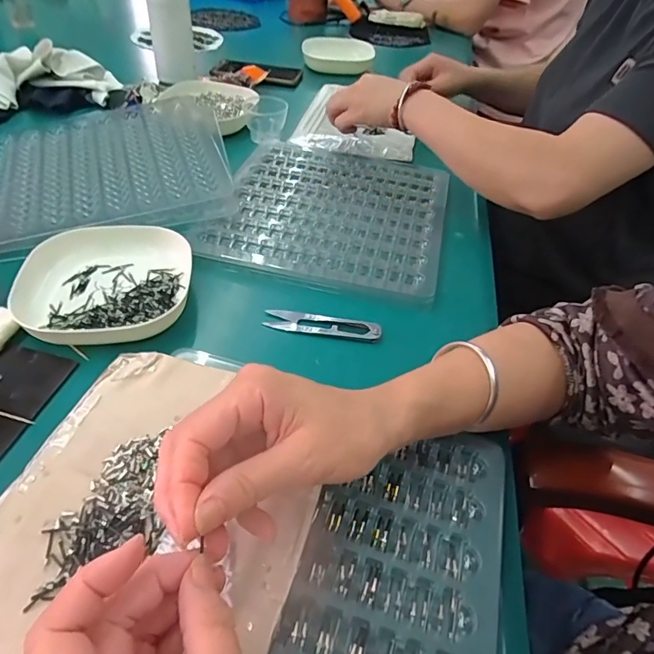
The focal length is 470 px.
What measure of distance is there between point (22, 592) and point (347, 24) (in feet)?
4.400

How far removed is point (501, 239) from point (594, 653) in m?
0.499

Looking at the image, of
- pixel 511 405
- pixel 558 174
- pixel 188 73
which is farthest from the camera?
pixel 188 73

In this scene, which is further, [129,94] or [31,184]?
[129,94]

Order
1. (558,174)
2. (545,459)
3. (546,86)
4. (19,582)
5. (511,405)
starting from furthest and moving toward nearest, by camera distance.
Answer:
1. (546,86)
2. (558,174)
3. (545,459)
4. (511,405)
5. (19,582)

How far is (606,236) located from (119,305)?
63.0 centimetres

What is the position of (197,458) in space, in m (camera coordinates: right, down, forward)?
(-0.061, 0.062, 0.219)

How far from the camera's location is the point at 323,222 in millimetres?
524

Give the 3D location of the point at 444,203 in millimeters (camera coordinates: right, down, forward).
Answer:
(156, -165, 624)

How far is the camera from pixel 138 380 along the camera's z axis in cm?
33.5

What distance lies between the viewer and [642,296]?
312mm

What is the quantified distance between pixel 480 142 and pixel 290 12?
3.089 ft

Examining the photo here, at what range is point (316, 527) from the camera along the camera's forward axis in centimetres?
28.9

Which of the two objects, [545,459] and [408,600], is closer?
[408,600]

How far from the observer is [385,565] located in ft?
0.894

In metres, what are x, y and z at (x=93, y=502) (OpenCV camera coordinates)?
(-0.136, 0.102, 0.271)

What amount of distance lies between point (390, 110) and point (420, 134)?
0.050 m

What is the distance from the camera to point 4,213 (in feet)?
1.581

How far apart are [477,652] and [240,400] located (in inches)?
7.04

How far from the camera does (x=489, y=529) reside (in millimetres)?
290

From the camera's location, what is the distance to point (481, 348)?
0.333 meters

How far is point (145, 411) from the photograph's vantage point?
1.044 ft

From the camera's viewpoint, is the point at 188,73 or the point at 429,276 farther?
the point at 188,73
